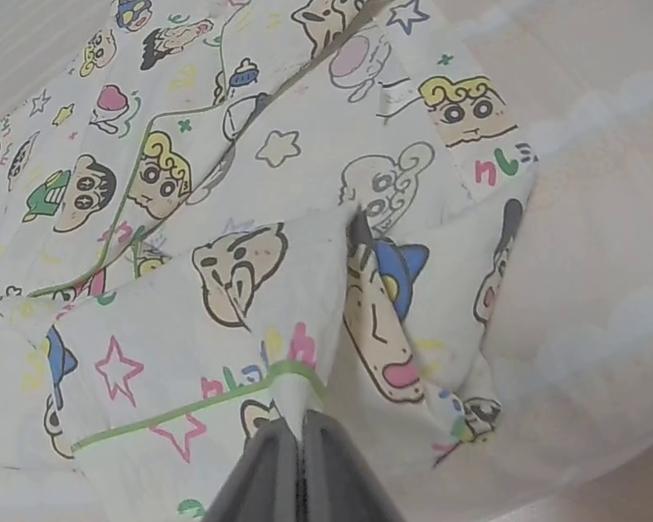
Are the camera and the spot at pixel [649, 143] more than 10 in apart?
Options: No | Yes
Answer:
No
Depth to the spot at pixel [39, 455], please.
Options: 6.7 in | 3.8 in
Answer:
6.7 in
Camera-to-spot at pixel [543, 226] range?
Options: 12.3 in | 6.0 in
Answer:
6.0 in
